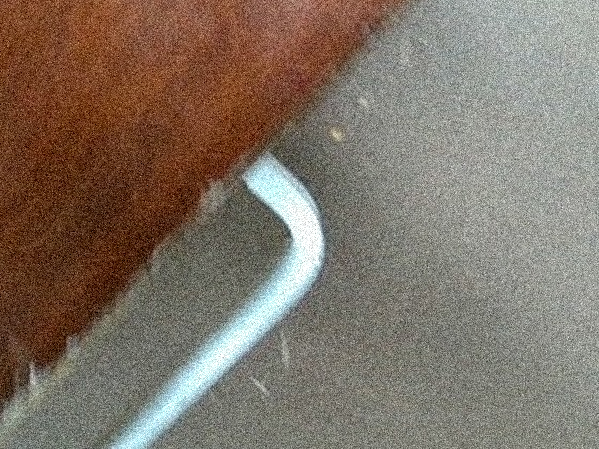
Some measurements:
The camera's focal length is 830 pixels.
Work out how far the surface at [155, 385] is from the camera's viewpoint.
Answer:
39.4 cm
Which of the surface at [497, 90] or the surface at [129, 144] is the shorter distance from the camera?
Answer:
the surface at [129, 144]
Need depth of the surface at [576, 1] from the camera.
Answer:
33.9 cm
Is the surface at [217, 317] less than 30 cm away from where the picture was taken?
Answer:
nope
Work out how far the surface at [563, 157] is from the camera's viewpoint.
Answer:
35.8 cm
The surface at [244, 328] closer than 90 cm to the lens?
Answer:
yep
